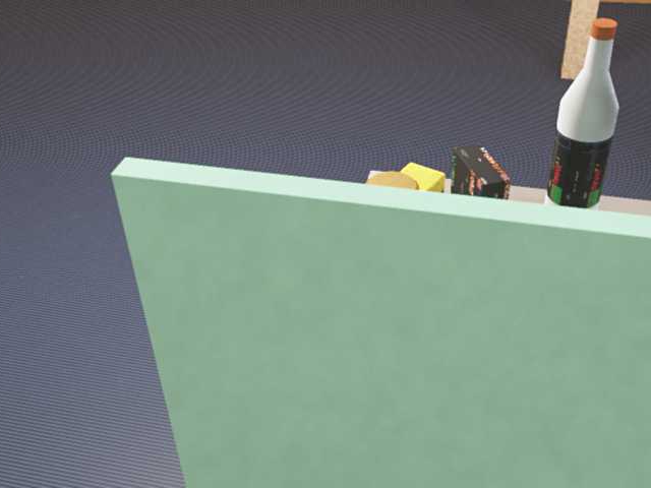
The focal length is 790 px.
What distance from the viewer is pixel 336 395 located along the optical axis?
0.559 metres

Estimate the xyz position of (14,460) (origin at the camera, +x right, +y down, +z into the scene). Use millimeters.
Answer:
(-689, 480, 1780)

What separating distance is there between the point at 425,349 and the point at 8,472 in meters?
1.520

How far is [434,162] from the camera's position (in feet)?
8.861

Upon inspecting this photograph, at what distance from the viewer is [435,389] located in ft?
1.737

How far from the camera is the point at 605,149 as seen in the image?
1.067 m

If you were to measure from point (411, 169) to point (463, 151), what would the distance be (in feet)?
0.758

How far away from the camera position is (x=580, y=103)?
40.62 inches

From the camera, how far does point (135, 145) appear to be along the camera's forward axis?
9.376 feet

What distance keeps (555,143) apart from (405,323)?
68.0 cm

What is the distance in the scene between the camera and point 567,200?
111.5cm

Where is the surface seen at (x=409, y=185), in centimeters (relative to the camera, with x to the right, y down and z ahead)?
(11.2, -7.8, 105.6)

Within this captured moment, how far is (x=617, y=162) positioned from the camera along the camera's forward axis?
104.72 inches

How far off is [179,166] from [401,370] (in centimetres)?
19.6

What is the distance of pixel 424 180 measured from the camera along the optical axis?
47.26 inches

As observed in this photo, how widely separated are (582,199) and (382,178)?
0.288m

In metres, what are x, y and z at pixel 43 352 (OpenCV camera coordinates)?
(-0.720, 0.277, 2.045)

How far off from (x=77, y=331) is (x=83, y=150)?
95.3cm
